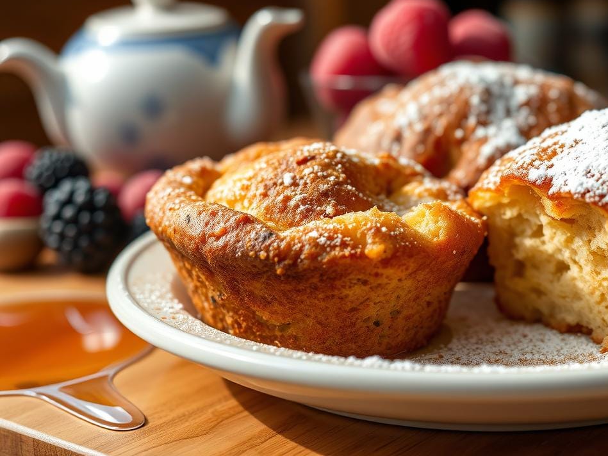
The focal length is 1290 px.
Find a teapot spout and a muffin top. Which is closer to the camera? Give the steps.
Teapot spout: at (259, 74), depth ≈ 46.7 cm
Muffin top: at (305, 206), depth ≈ 30.9 cm
Depths: 30.9 < 46.7
Closer: muffin top
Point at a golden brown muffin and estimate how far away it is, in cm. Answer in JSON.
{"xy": [317, 246], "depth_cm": 29.4}
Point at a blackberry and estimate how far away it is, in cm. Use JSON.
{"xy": [82, 224], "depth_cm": 39.0}
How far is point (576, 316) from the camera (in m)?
0.326
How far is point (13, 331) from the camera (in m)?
0.348
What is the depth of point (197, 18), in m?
0.473
